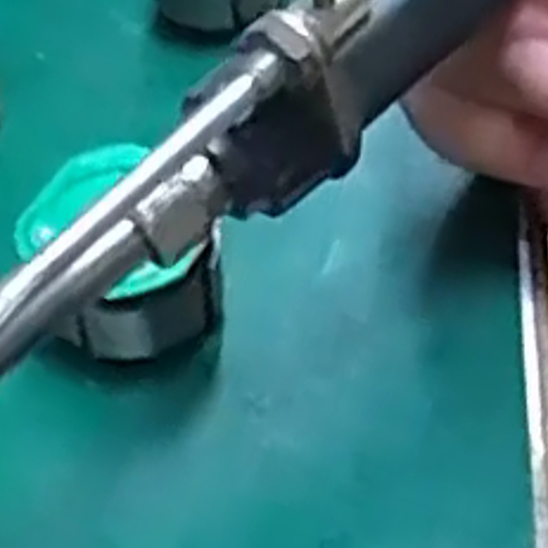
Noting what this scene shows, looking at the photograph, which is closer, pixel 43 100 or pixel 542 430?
pixel 542 430

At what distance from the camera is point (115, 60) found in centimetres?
27.4

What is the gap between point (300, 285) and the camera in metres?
0.224

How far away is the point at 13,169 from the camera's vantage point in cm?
25.5

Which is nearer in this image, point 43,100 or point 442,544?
point 442,544

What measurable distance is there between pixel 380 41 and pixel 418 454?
0.203 feet

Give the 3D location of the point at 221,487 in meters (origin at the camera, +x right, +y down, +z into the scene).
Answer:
(-0.008, 0.031, 0.195)

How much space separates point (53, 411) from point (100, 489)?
0.017 m

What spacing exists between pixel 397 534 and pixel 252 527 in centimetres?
2.0

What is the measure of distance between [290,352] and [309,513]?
0.105 feet

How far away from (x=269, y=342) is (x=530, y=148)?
52mm

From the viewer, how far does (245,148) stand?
0.164 m

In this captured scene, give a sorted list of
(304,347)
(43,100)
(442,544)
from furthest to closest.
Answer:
1. (43,100)
2. (304,347)
3. (442,544)

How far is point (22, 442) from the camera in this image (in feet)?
0.666

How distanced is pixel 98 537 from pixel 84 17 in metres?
0.134

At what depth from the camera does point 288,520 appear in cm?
18.9

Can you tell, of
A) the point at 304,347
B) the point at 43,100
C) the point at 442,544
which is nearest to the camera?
the point at 442,544

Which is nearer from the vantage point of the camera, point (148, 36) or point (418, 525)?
point (418, 525)

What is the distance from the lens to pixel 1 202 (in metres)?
0.250

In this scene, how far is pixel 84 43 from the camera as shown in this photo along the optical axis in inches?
10.96

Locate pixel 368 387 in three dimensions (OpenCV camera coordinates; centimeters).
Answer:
(1.5, 1.7, 20.6)

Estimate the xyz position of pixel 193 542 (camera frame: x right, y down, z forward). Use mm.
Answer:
(-11, 37, 188)

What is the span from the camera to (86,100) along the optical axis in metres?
0.266
